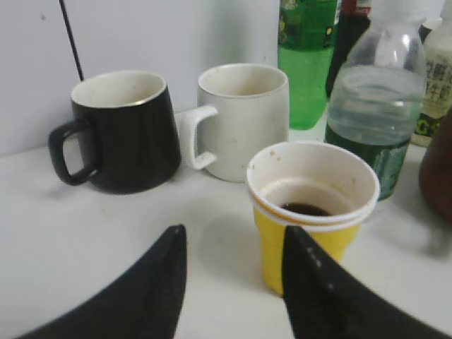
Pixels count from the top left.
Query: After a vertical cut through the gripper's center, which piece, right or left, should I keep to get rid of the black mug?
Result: Right.
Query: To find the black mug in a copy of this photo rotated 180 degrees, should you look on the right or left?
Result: Right.
